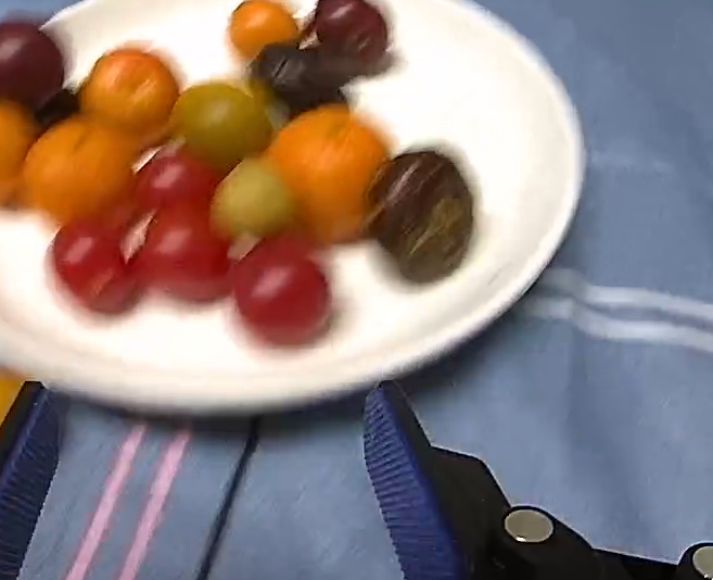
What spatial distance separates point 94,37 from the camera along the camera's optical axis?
0.967 ft

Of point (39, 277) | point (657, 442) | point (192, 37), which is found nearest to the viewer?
point (657, 442)

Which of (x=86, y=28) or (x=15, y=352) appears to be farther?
(x=86, y=28)

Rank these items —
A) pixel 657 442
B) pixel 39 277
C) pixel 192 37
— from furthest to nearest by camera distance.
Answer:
pixel 192 37
pixel 39 277
pixel 657 442

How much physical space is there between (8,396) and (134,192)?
87mm

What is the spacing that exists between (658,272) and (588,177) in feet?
0.17

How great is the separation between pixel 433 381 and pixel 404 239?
4.4cm

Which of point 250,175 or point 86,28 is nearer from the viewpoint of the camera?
point 250,175

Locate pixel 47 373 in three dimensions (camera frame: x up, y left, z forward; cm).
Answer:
(-2.3, 8.1, 16.3)

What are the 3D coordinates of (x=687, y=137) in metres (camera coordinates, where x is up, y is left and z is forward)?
(0.064, -0.156, 0.277)

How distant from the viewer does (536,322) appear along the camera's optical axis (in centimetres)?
21.6

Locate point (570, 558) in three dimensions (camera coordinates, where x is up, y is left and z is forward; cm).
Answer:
(-3.4, -2.9, 7.8)

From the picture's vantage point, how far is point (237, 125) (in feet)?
0.75

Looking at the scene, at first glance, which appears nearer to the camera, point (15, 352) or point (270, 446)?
point (15, 352)

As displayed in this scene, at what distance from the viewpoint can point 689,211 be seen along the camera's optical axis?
0.25 m

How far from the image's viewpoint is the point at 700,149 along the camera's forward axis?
0.890ft

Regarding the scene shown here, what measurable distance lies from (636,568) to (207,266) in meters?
0.15

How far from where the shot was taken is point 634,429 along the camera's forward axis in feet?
0.62

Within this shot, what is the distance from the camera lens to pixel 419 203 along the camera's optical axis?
20.2cm

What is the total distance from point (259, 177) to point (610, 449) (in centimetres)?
13.3

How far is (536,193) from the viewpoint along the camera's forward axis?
226 mm

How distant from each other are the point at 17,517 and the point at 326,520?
0.10 metres

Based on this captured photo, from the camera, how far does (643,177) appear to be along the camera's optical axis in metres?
0.26
